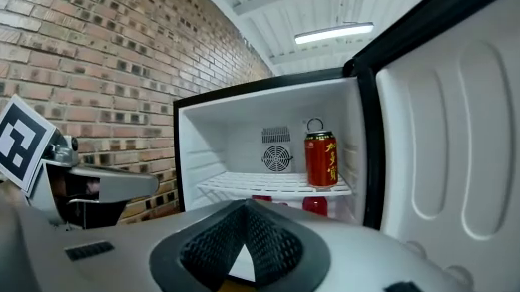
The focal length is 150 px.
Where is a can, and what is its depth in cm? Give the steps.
Pixel: (319, 158)
Edge pixels: (306, 160), (337, 158)
Size in pixels = √((337 - 306)² + (160 - 158)²) = 31 px
Actual size ≈ 6.1 cm
Depth = focal length × actual size / size in pixels = 150 × 6.1 / 31 = 29.5 cm
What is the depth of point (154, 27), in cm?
65.1
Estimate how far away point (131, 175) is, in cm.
11.9
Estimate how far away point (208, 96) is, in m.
0.313
